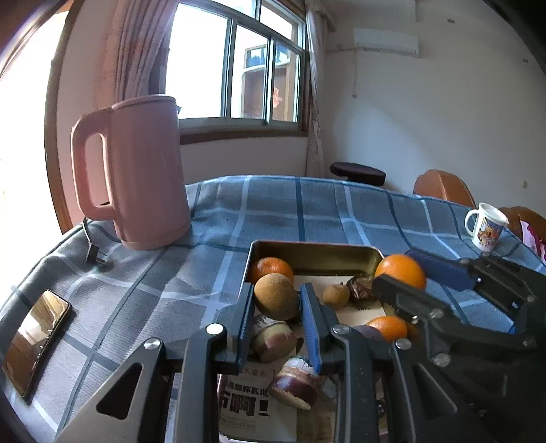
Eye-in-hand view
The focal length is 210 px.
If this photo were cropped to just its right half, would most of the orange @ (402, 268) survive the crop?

yes

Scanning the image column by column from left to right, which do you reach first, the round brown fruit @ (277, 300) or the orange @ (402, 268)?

the round brown fruit

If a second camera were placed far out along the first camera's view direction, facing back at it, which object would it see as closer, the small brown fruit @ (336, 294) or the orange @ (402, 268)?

the small brown fruit

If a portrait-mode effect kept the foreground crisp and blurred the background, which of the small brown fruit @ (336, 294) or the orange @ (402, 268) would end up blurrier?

the small brown fruit

